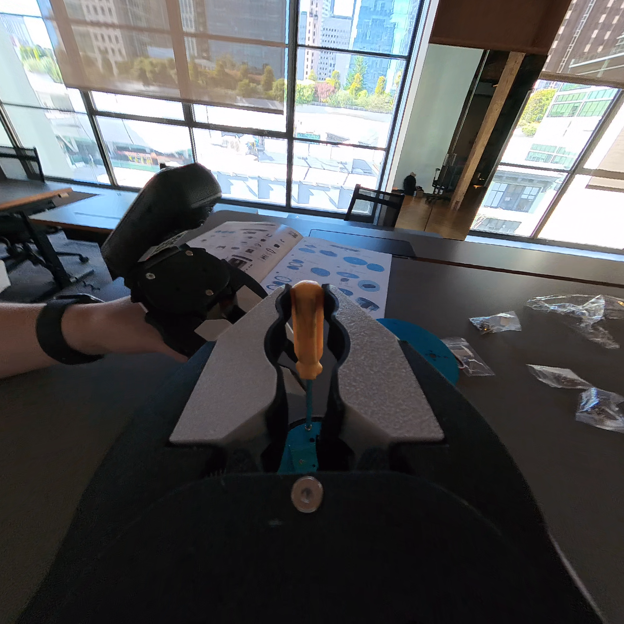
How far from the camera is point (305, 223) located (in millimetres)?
710

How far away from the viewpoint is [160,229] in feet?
0.520

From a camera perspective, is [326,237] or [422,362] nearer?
[422,362]

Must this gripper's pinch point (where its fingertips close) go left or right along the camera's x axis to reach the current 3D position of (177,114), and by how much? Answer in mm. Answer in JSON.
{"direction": "left", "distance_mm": 1594}

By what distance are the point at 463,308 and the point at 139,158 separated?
4419 millimetres

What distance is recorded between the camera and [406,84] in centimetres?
266.1

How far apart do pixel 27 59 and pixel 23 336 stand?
4958 mm

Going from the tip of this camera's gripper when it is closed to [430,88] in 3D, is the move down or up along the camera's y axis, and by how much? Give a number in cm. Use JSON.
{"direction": "up", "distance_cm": 193.8}

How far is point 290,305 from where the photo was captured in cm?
13.2

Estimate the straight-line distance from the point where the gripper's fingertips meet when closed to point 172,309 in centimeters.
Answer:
10.7

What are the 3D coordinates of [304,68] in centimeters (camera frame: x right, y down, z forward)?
(-7.7, -257.3, 276.6)

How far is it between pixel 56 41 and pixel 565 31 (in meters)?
5.015

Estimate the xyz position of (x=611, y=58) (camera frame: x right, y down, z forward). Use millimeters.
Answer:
(2768, -2347, 2422)

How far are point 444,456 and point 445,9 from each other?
11.609 ft

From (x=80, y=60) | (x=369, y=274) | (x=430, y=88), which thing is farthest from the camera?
(x=80, y=60)

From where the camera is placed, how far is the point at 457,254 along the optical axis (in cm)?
63.3

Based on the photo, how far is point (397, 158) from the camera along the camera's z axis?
2.684 meters

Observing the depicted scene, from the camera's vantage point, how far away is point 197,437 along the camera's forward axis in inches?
2.53

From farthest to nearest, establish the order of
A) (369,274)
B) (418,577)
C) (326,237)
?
(326,237), (369,274), (418,577)

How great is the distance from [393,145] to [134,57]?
294.4cm

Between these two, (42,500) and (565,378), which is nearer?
(42,500)

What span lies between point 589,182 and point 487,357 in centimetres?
437.9

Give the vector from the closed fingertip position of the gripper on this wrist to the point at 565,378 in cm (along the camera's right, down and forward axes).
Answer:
(31.4, 9.6, 17.0)

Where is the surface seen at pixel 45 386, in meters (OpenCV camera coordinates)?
(-0.257, 0.072, 0.252)

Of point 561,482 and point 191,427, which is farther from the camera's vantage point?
point 561,482

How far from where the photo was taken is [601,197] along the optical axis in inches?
125.44

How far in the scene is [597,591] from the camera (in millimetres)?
173
